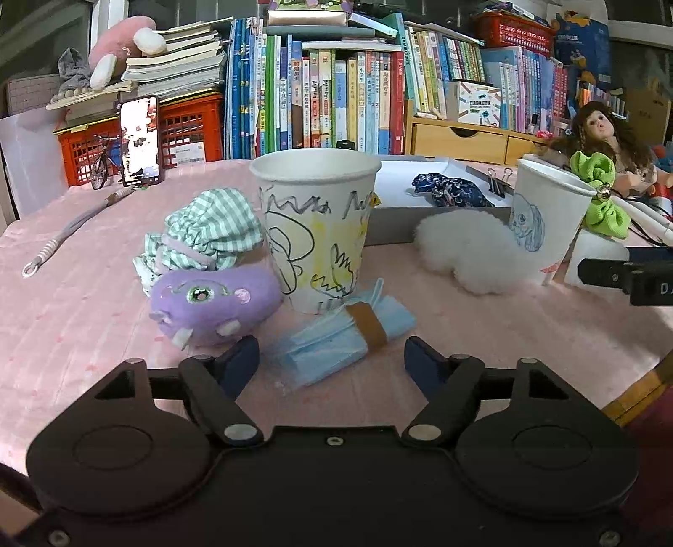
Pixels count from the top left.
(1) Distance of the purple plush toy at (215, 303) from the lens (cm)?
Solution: 14.6 cm
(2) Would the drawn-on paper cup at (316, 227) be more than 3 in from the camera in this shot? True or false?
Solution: true
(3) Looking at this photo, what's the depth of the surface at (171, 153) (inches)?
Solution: 19.8 in
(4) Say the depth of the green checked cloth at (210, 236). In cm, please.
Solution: 18.6 cm
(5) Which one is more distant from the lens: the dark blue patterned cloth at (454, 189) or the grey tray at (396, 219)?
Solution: the dark blue patterned cloth
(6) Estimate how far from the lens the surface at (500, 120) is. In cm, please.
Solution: 59.7 cm
